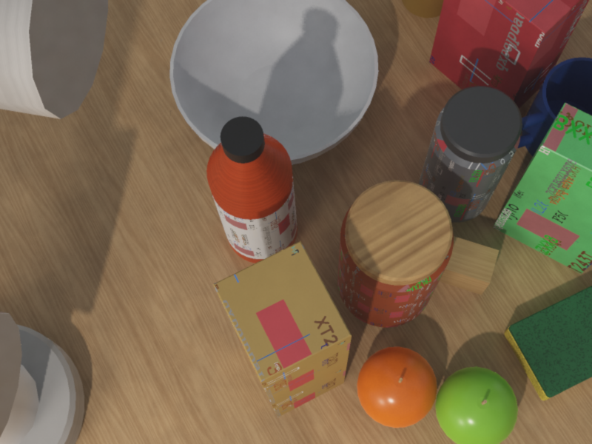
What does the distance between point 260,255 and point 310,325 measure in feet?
0.70

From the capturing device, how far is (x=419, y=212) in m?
0.61

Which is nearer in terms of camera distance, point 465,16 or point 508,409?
point 508,409

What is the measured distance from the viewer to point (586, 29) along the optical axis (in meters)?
0.83

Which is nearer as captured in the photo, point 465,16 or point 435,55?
point 465,16

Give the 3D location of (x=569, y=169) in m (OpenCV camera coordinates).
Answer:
(0.196, -0.037, 0.601)

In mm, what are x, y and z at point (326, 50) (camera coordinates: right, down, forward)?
(30, -165, 810)

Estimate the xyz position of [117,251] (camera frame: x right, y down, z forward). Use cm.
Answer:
(-16.3, 2.7, 76.7)

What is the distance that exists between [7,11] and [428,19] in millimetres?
522

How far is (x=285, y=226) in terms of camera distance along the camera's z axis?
2.276ft

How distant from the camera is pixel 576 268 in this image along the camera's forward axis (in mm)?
743

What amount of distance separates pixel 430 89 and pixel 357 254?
0.27m

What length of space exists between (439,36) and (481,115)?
6.35 inches

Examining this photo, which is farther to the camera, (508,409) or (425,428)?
(425,428)

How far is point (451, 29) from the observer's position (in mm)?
747

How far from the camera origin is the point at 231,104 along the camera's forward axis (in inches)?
31.76

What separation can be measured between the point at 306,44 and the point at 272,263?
1.111ft

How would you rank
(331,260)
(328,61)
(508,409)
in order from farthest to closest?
1. (328,61)
2. (331,260)
3. (508,409)

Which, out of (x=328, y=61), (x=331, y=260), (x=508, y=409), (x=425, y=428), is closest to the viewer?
(x=508, y=409)

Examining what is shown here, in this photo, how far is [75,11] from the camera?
455 millimetres

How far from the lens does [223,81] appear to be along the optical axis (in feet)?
2.66

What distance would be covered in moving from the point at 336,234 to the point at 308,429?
0.17 m

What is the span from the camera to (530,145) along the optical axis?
2.548 feet
